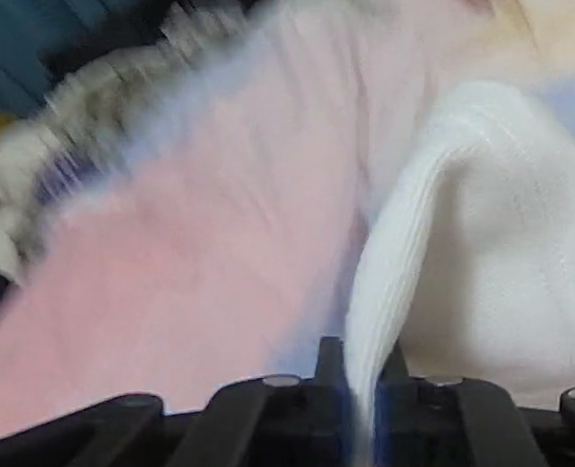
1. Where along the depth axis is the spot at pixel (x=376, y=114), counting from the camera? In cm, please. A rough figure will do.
41 cm
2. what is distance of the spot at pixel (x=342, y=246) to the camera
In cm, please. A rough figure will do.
35 cm
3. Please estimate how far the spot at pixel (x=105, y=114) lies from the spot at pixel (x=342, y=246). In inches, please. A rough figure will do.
33 in
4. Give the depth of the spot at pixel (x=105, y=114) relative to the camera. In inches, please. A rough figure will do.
43 in
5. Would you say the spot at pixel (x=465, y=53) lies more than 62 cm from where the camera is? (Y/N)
N
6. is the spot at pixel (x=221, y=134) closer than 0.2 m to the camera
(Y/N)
N
